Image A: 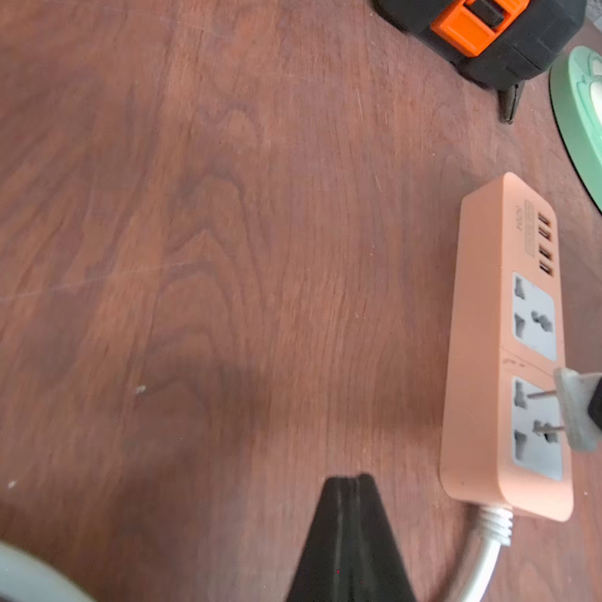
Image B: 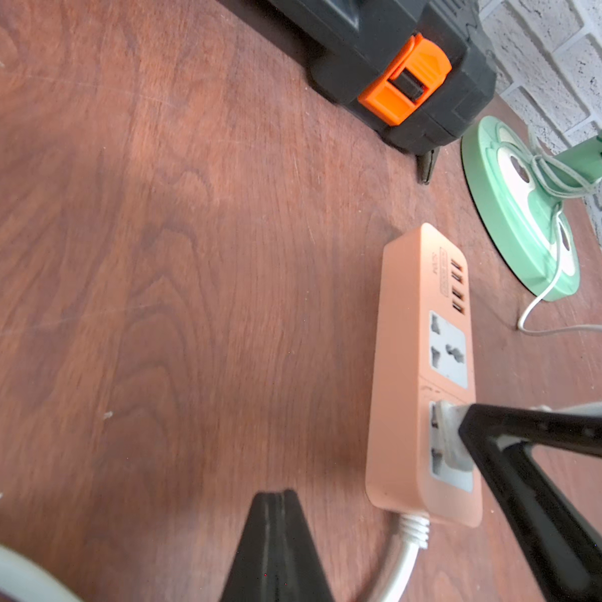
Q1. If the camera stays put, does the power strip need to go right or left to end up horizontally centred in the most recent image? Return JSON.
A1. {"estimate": "left"}

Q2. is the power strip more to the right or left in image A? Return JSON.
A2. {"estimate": "right"}

